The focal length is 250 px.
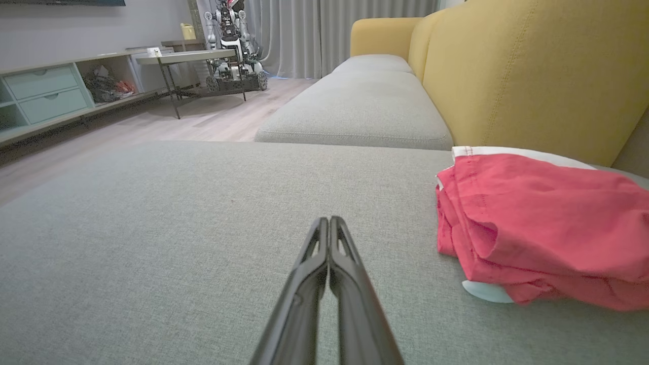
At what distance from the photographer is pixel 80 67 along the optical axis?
183.4cm

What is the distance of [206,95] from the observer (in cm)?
237.0

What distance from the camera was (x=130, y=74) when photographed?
2.02 meters

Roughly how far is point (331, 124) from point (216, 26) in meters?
2.50

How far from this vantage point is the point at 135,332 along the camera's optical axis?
0.20 meters

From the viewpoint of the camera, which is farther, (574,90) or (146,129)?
(146,129)

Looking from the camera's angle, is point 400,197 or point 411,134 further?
point 411,134

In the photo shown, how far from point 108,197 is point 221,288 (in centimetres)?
25.6

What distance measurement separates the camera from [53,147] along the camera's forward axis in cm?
156.9

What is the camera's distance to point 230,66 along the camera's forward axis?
8.836 ft

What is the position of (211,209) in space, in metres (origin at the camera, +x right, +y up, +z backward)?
(-0.136, -0.034, -0.303)

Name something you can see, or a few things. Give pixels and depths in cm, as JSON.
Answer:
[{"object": "backrest", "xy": [532, 66], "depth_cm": 45.0}]

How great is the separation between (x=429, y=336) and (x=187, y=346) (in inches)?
7.02

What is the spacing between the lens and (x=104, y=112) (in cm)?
211.7

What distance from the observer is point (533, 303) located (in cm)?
18.9

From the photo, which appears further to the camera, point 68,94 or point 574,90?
point 68,94

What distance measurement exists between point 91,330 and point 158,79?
260.3cm

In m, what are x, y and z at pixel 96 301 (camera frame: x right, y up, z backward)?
(-0.204, -0.108, -0.215)
